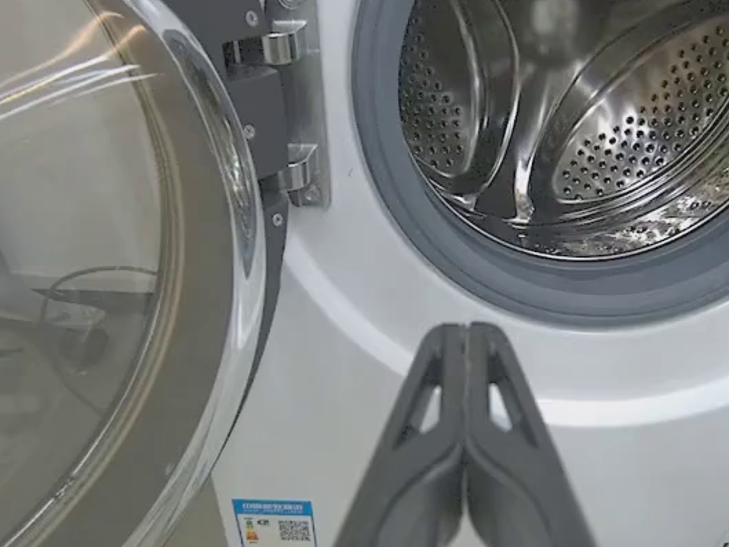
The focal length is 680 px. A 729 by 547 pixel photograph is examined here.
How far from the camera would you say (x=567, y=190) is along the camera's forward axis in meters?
0.82

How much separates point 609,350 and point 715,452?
12.7 centimetres

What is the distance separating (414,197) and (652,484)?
30.8 centimetres

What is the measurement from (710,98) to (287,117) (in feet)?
1.75

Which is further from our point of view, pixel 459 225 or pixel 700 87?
pixel 700 87

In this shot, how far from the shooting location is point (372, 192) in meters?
0.46

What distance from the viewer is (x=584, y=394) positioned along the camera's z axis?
0.50 meters

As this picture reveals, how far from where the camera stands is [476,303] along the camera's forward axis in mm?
482

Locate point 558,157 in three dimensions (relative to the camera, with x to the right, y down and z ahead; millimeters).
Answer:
(235, -142, 800)

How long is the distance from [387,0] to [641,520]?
0.45 meters

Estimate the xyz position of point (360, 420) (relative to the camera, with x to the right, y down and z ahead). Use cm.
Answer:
(-0.4, 11.5, 52.3)

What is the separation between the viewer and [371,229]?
1.541ft

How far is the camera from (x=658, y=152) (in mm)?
760

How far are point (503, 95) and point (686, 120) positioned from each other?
8.48 inches

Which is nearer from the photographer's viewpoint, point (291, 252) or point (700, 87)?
point (291, 252)

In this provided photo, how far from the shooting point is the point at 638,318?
0.47 metres

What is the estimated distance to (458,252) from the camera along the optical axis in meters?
0.47

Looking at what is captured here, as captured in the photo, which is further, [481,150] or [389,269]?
[481,150]

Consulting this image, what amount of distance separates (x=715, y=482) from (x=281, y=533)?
0.38m

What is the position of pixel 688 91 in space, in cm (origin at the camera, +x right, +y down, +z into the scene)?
(36.7, -21.0, 72.6)

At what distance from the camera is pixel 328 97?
1.419 ft
